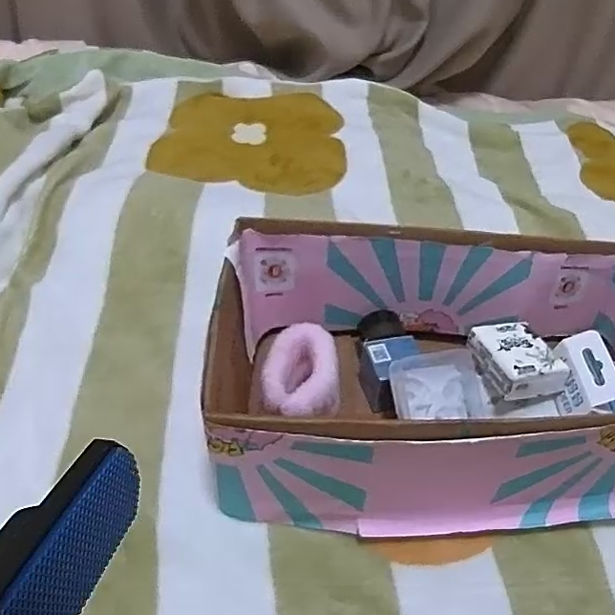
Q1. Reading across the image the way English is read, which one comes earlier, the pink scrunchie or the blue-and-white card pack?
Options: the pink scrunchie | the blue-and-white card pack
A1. the pink scrunchie

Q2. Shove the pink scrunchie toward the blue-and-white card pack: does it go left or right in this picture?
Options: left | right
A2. right

